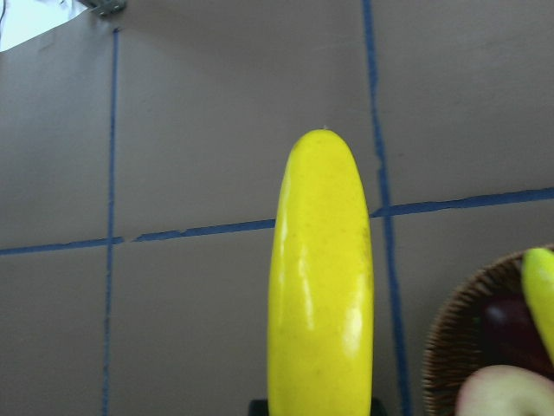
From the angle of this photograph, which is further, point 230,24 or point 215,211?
point 230,24

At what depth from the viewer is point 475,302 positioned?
336 millimetres

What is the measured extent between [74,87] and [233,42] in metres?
0.315

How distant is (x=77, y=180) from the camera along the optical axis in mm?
633

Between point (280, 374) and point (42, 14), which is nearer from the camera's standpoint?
point (280, 374)

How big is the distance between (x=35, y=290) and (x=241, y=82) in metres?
0.466

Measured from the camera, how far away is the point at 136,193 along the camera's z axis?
574 millimetres

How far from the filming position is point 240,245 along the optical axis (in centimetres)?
48.6

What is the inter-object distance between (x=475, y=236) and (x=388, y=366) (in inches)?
5.93

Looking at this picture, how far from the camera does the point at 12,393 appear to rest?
0.625m

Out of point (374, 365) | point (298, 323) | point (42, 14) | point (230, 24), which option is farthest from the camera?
point (42, 14)

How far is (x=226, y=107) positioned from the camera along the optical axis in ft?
1.730

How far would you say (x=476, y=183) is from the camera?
382 millimetres

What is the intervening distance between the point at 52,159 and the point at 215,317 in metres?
0.413

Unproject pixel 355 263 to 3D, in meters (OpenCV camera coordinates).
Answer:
(0.026, 0.020, 0.137)

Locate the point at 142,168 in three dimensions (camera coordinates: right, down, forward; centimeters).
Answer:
(-19.5, -5.5, 57.6)

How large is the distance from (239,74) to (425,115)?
24.6cm

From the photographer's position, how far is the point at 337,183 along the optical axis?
0.507ft

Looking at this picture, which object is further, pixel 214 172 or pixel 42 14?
pixel 42 14

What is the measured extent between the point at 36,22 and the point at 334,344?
0.881m

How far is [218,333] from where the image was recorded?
0.480m

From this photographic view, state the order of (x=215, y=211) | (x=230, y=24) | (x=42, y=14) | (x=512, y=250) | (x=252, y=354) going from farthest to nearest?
(x=42, y=14), (x=230, y=24), (x=215, y=211), (x=252, y=354), (x=512, y=250)

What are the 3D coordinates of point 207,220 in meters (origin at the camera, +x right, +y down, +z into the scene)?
(-0.091, 0.018, 0.513)
